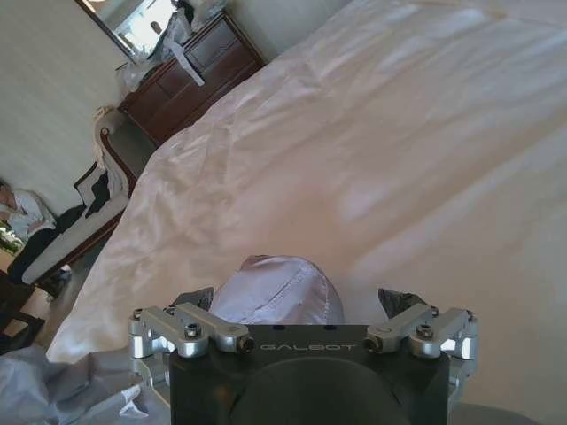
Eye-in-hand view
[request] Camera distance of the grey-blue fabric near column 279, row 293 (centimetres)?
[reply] 28.5 cm
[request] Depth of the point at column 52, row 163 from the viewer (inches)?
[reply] 139.8 in
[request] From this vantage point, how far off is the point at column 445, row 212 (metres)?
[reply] 0.312 m
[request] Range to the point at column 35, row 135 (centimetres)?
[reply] 338.7 cm
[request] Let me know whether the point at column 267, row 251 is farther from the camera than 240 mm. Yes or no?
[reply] Yes
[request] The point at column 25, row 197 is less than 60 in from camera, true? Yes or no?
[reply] No
